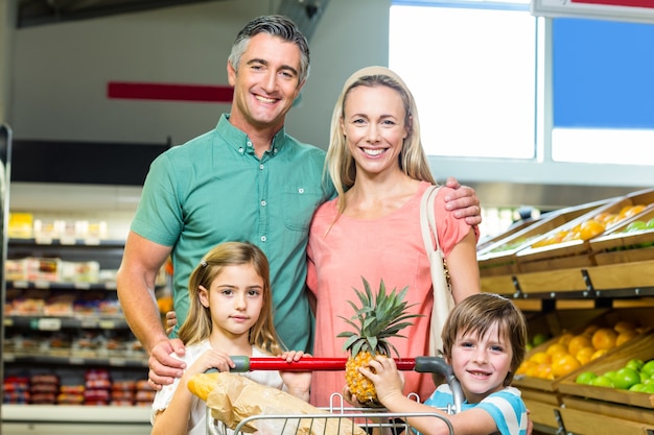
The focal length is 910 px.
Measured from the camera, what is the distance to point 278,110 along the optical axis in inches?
97.5

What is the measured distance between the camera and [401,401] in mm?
1799

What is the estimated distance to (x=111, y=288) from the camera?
26.8 ft

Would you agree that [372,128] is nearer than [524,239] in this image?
Yes

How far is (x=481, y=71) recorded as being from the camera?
34.6ft

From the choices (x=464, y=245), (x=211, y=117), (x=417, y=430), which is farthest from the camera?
(x=211, y=117)

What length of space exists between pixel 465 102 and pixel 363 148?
833 cm

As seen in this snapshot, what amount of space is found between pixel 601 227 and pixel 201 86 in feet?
20.9

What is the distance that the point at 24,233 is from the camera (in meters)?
8.16

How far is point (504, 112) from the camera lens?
10.6 meters

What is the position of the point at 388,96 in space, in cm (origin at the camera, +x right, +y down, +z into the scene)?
(16, -32, 239)

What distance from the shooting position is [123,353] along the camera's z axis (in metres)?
8.32

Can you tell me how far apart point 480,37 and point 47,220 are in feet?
17.5

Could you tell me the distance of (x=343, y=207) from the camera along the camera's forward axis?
2516mm

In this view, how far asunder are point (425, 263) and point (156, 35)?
315 inches

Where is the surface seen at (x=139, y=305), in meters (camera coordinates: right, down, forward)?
(-0.49, 0.23, 2.35)

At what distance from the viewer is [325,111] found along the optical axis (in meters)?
9.77

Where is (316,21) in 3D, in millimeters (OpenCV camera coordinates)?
(-108, -1925, 8883)

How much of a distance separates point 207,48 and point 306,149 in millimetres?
7381

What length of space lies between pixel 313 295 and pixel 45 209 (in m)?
6.13

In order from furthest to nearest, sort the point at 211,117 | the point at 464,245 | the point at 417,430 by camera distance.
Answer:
1. the point at 211,117
2. the point at 464,245
3. the point at 417,430

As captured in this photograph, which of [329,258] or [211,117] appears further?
[211,117]

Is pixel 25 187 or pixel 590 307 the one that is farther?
pixel 25 187
